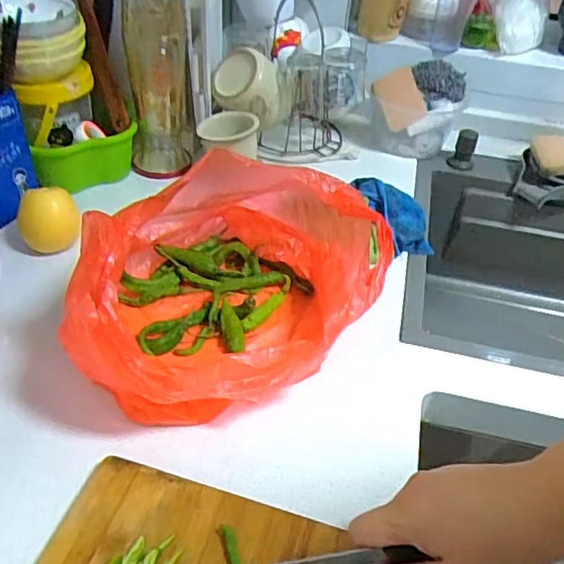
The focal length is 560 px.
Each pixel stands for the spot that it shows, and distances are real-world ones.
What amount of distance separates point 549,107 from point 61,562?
92.8 cm

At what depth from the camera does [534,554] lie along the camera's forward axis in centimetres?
31.5

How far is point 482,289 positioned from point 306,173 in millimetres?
497

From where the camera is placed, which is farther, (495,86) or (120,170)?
(495,86)

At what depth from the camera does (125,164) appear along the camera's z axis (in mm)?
728

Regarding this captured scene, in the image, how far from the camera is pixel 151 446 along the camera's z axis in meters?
0.470

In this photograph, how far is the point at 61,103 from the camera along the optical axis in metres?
0.680

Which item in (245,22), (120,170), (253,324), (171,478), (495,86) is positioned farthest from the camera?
(495,86)

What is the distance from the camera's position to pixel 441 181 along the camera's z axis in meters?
0.856

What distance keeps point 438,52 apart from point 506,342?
48.4 cm

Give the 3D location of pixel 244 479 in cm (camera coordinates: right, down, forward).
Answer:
(-3.0, 16.1, 45.8)

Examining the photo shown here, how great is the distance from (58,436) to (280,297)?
259mm

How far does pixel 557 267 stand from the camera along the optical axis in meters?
0.913

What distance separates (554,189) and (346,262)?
436mm

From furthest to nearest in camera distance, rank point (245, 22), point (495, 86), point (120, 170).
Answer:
point (495, 86), point (245, 22), point (120, 170)

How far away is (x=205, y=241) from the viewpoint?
2.179ft

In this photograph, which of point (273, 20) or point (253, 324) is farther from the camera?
point (273, 20)

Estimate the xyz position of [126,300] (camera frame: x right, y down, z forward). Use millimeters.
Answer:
(-162, 19, 588)

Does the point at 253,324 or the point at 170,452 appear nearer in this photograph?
the point at 170,452

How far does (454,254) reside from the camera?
3.085ft

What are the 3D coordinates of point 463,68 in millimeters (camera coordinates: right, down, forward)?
(285, -334, 882)

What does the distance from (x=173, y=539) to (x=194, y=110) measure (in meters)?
0.542

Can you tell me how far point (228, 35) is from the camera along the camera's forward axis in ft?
2.638
